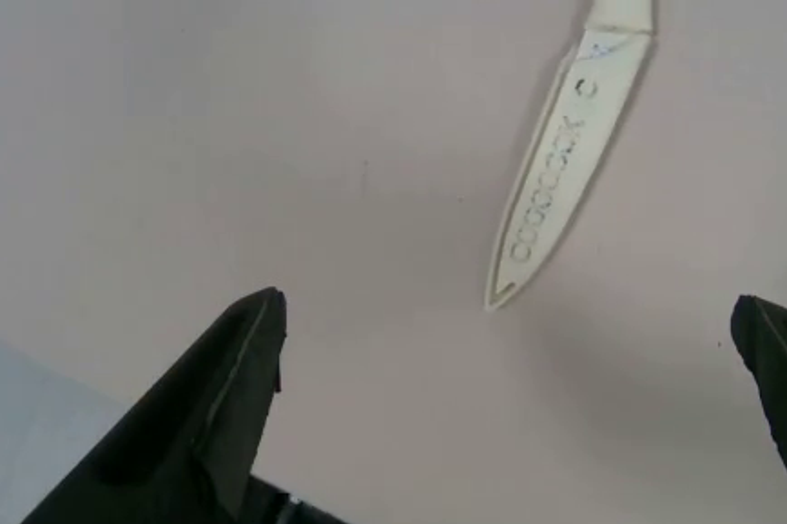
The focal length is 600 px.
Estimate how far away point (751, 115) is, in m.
0.20
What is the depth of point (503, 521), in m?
0.23
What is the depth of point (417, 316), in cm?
22.4
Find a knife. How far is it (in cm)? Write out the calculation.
Pixel: (566, 164)
Endpoints: (532, 137), (598, 166)
Apparent span = sqrt((598 - 532)**2 + (166 - 137)**2) = 72 px
True span ~ 2.6 cm
Distance from the camera = focal length * true span / apparent span = 600 * 2.6 / 72 = 21.7 cm
